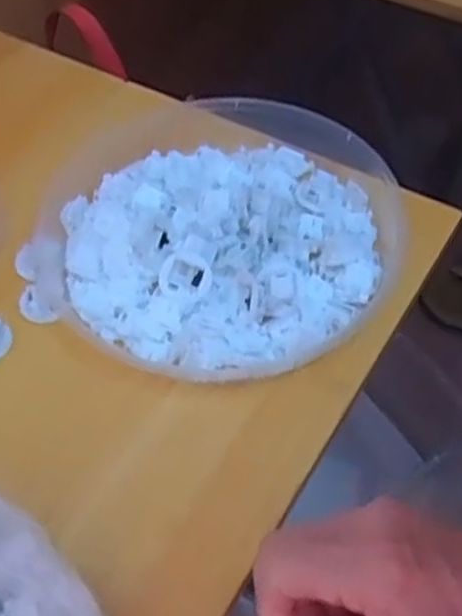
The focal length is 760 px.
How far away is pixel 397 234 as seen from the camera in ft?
1.689

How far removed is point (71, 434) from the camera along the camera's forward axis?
1.451 ft

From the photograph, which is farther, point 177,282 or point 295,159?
point 295,159

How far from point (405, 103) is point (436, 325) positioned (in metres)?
0.587

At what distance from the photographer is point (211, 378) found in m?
0.446

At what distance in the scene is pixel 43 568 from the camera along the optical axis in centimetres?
32.9

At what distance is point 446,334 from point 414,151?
627 millimetres

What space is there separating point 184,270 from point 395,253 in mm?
142

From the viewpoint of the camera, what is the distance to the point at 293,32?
1.389m

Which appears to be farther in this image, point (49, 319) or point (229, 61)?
point (229, 61)

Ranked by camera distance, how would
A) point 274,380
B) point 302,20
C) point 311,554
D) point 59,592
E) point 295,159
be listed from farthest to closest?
point 302,20, point 295,159, point 274,380, point 59,592, point 311,554

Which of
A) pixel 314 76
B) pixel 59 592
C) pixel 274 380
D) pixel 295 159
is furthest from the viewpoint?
pixel 314 76

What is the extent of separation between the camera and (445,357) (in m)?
1.066

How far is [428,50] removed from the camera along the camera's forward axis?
4.245ft

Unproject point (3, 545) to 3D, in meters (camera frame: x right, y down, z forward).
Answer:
(-0.094, 0.098, 0.327)

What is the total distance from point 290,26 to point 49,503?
114.2cm

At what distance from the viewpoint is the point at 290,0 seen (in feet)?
4.267

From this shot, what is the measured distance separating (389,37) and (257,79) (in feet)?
1.178

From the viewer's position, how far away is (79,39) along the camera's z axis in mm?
827

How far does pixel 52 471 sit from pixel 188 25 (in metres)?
1.222

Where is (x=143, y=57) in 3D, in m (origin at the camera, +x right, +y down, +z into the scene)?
(-0.183, -0.527, 1.597)

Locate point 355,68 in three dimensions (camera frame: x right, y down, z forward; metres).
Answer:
(0.236, -0.454, 1.418)
